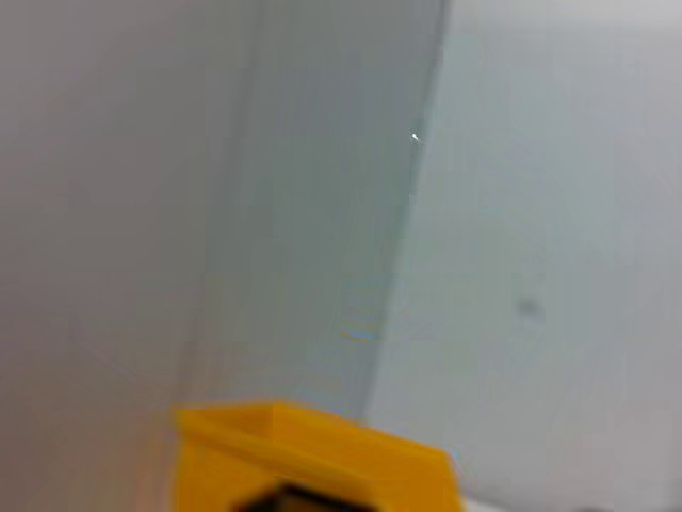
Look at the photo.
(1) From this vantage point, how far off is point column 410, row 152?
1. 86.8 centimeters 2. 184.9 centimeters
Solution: 1
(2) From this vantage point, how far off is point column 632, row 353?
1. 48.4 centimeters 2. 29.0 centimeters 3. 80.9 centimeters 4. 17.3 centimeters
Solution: 3
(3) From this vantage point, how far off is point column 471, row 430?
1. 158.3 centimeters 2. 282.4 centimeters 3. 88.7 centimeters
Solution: 3
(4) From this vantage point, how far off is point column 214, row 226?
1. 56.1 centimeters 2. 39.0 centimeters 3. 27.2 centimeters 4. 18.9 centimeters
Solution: 1
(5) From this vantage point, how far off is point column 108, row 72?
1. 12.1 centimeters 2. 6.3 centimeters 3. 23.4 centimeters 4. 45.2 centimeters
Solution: 4
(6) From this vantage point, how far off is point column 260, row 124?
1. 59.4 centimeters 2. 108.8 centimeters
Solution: 1
